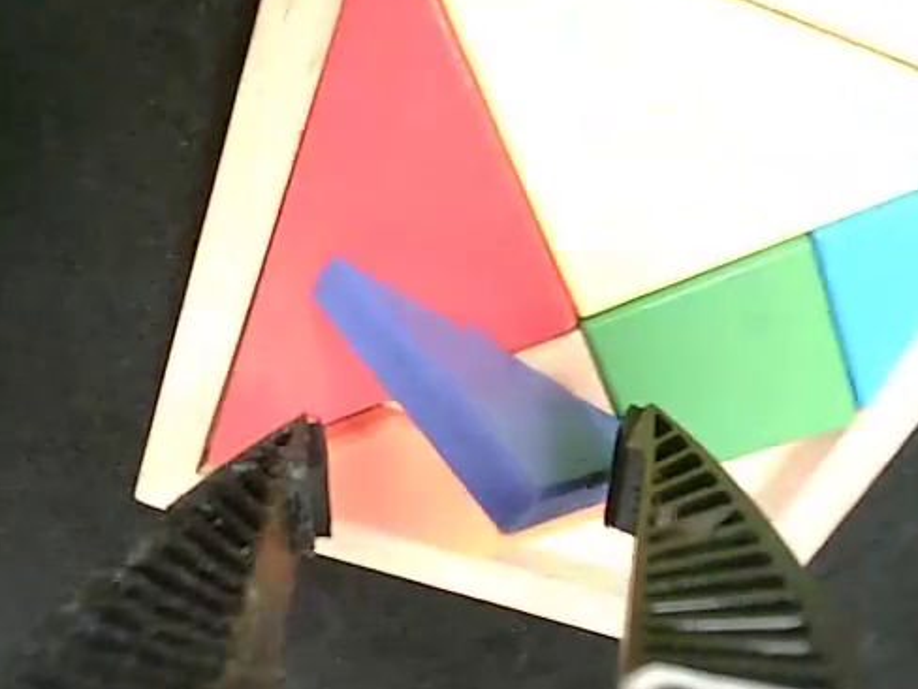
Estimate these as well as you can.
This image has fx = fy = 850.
Which side of the green square needs a block so the light-blue triangle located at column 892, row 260 can't slide sideways into it, left or right, from the camera's view?
=> Right
Dragging a cursor across the photo from the right edge to the left edge, which would it pass first, the light-blue triangle or the green square?
=> The light-blue triangle
